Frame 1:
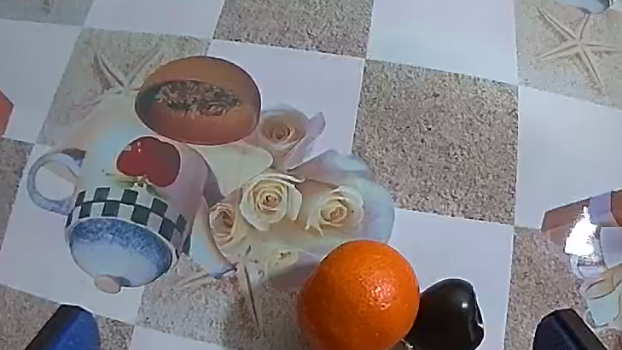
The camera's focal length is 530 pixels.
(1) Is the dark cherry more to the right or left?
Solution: right
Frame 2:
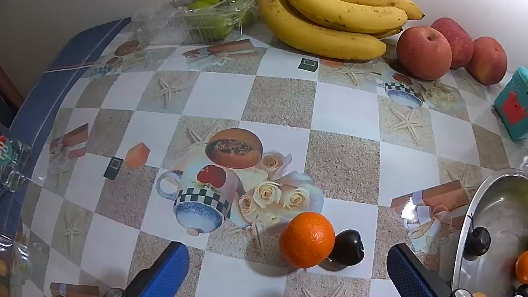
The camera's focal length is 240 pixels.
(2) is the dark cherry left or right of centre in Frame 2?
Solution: right
